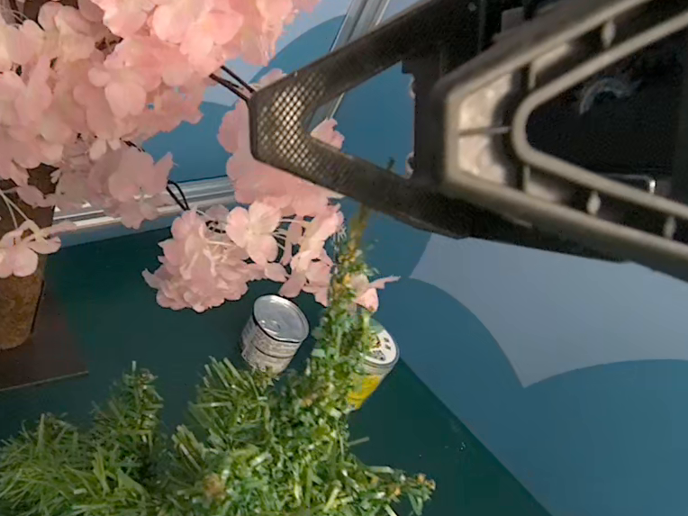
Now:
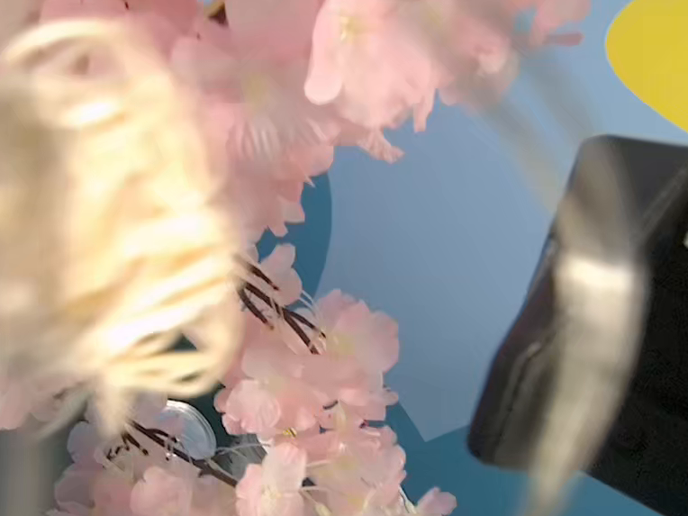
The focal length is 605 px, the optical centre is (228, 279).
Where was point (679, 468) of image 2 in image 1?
moved
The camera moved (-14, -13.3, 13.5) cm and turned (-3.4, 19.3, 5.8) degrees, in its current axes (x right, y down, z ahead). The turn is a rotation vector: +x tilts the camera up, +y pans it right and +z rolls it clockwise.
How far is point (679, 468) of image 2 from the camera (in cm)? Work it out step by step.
Same point in image 1: it moved, so can't triangulate
Depth ~ 11.3 cm
